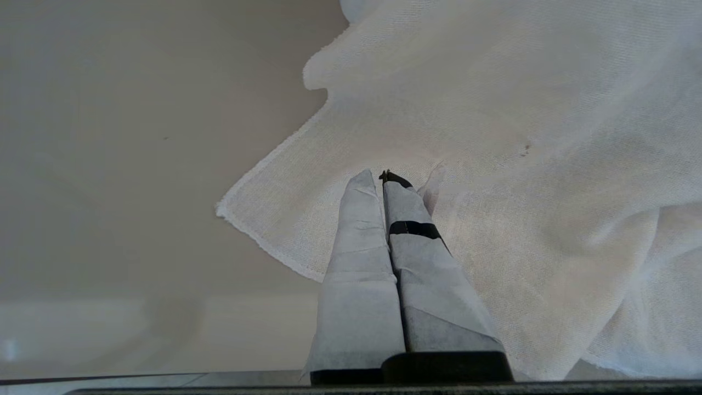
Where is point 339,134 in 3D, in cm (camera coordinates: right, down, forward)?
(-0.8, -4.0, 21.9)

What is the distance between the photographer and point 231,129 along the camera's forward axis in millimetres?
233

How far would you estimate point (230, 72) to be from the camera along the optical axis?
0.228 m

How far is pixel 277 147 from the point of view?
23.2 cm

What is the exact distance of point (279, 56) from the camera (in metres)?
0.223

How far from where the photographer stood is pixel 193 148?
0.769ft

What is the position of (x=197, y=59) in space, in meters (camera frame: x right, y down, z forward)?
(-0.100, -0.090, 0.227)

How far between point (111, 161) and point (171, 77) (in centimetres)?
7.1

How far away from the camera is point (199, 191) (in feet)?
0.775

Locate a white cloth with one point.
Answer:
(493, 164)

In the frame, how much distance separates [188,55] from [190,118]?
0.040 metres

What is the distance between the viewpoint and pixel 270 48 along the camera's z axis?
22.2cm

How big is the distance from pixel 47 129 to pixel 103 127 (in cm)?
3.8

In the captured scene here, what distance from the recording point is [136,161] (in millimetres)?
236
